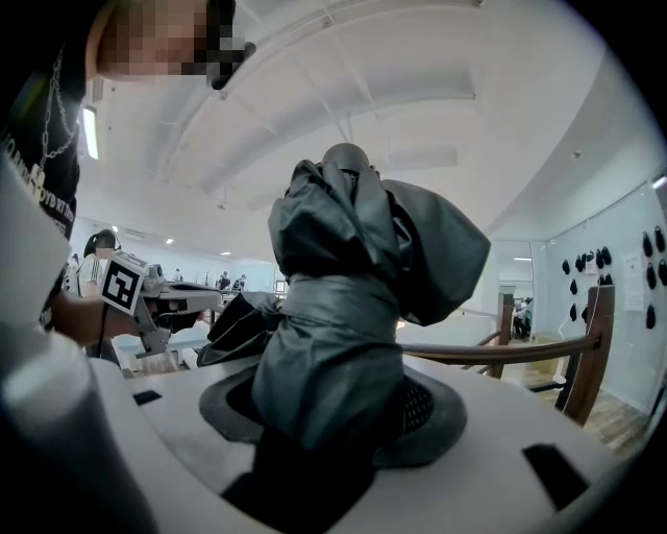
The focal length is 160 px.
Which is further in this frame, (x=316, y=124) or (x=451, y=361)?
(x=316, y=124)

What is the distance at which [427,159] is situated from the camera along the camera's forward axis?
2.201m

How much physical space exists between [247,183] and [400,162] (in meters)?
3.108

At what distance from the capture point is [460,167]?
2.063m

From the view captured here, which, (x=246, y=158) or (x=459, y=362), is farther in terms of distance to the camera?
(x=246, y=158)

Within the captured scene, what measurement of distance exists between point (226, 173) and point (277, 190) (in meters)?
1.172

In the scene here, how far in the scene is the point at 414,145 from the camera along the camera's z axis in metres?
2.009

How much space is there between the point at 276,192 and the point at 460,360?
4094mm

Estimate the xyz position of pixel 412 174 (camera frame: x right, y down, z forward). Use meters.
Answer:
(1.534, -1.878, 2.638)

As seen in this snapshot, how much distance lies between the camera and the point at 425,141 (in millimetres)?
1869

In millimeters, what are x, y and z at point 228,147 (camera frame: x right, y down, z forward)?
(-1741, -2027, 1923)

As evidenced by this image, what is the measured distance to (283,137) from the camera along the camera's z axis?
6.176 feet

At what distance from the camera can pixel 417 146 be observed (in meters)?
2.015

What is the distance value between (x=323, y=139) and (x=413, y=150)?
4.923ft

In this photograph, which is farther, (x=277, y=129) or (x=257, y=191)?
(x=257, y=191)

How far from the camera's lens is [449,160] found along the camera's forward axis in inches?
81.21

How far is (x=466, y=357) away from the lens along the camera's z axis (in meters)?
0.469
